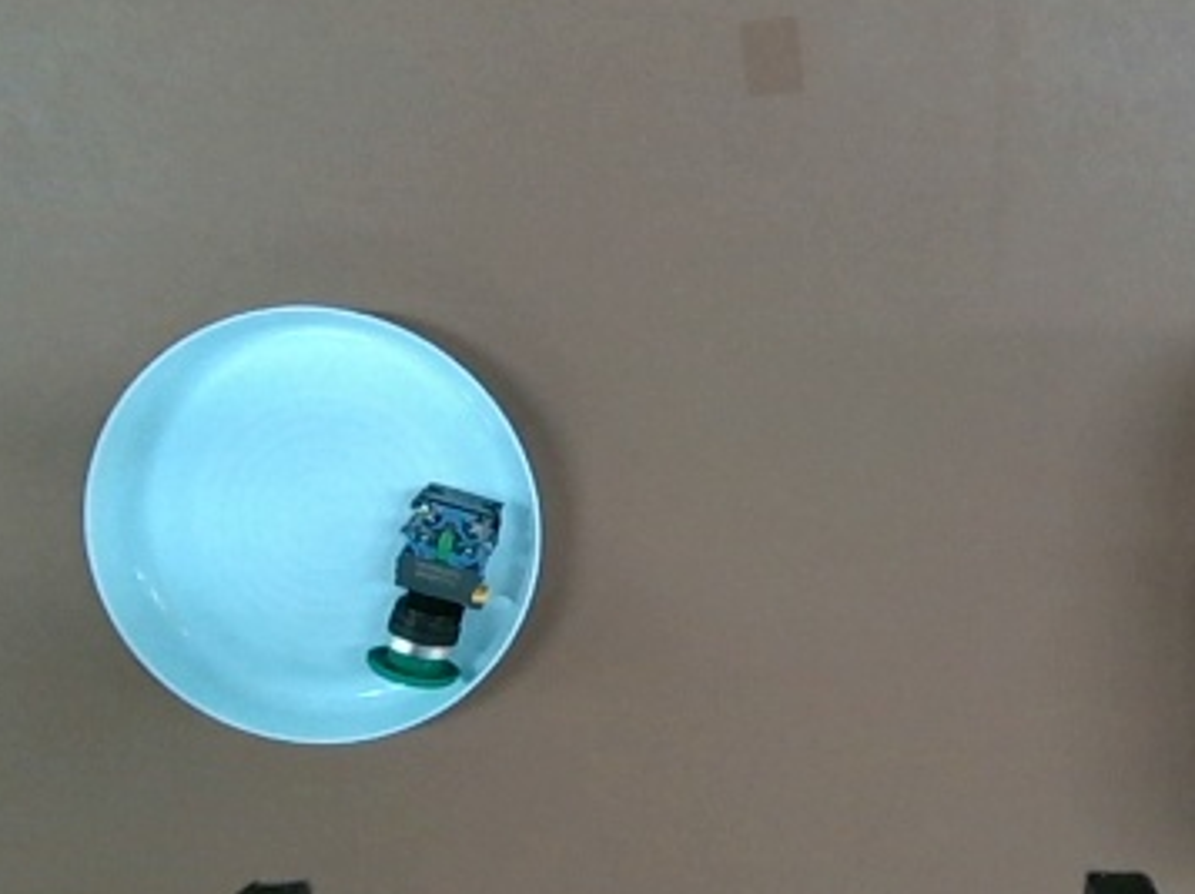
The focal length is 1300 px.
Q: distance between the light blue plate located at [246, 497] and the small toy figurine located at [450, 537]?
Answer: 0.094 m
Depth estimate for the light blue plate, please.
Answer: 0.542 m
